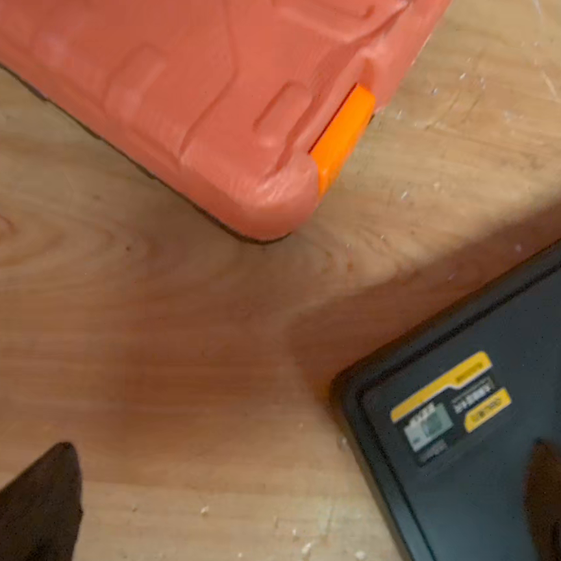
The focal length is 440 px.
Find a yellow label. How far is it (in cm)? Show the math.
Location: (497, 400)
Edge pixels: (464, 425), (508, 394)
Size in the image = √((508 - 464)² + (425 - 394)²) = 54 px
Actual size ≈ 1.8 cm
Depth = focal length × actual size / size in the image = 440 × 1.8 / 54 = 14.7 cm
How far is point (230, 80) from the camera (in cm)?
12.4
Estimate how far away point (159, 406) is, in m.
0.150
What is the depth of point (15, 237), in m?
0.160
